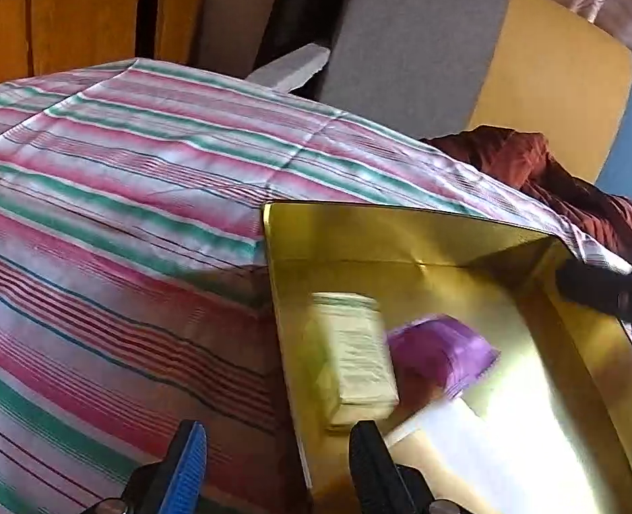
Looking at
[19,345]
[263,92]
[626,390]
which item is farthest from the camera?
[263,92]

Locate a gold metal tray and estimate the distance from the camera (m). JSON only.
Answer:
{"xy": [421, 247], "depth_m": 0.322}

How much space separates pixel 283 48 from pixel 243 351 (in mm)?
1015

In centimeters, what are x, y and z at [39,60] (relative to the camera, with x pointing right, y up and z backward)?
(-53.2, 42.5, -63.4)

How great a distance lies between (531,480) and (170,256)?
287 millimetres

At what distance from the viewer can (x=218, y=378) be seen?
0.216 metres

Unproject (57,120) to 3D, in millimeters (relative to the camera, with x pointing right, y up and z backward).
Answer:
(-301, 178, -412)

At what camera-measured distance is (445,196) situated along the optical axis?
17.34 inches

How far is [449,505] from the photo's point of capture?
0.074m

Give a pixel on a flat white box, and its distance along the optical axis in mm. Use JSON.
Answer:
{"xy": [461, 443], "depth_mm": 192}

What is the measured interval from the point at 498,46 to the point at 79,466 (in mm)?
1093

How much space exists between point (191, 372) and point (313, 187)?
0.226m

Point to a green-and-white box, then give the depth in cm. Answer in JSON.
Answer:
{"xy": [354, 349], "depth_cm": 20.2}

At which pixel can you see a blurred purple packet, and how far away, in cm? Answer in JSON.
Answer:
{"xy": [441, 352], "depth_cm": 23.2}

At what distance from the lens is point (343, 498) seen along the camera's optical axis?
0.431ft

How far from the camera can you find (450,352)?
22.8cm

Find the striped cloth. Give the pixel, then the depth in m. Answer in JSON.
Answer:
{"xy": [50, 268], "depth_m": 0.247}

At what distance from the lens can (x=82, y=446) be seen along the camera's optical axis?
16.5 cm

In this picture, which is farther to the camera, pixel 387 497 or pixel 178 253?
pixel 178 253

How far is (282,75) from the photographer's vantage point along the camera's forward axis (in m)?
0.708

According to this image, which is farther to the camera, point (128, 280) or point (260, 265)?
point (260, 265)

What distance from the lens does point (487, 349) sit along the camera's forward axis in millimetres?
239
